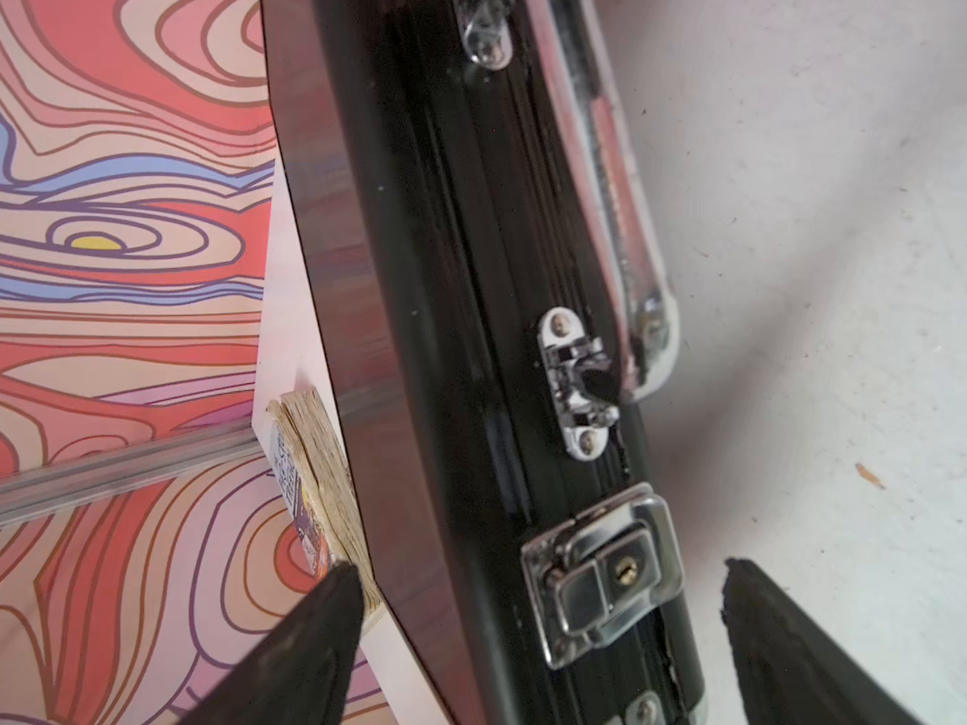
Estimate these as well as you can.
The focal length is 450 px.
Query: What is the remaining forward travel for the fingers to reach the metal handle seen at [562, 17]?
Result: 1.0 inches
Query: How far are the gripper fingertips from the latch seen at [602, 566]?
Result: 0.6 inches
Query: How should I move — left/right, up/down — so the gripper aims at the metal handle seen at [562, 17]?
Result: 0.2 inches right, then 3.9 inches up
